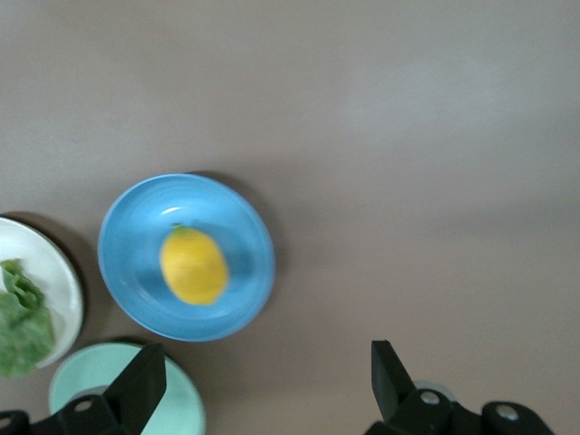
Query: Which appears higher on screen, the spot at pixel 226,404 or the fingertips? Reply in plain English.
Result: The fingertips are higher in the image.
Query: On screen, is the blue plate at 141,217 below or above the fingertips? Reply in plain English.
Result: In the picture, the blue plate at 141,217 is above the fingertips.
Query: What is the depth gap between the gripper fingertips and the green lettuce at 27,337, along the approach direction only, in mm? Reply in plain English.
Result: Projected onto the approach axis, the distance from the fingertips to the green lettuce at 27,337 comes to 258 mm.
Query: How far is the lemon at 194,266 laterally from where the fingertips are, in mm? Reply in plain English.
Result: The sideways correction needed to align the end effector with the lemon at 194,266 is 85 mm to the left.
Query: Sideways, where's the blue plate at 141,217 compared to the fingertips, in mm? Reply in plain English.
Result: To line the gripper up with the blue plate at 141,217, it needs to move 159 mm to the left.
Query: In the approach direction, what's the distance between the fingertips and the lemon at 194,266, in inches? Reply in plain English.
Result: Along the gripper's pointing direction, the lemon at 194,266 lies ahead of the fingertips by 7.4 in.
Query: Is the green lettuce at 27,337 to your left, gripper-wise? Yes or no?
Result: Yes
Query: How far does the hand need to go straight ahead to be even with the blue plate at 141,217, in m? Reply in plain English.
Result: The forward distance from the fingertips along the gripper's pointing direction to the blue plate at 141,217 is 0.244 m.
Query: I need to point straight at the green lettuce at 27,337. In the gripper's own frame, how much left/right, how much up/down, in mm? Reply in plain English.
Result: The alignment correction needed for the green lettuce at 27,337 in the gripper's own frame is 315 mm to the left and 118 mm down.
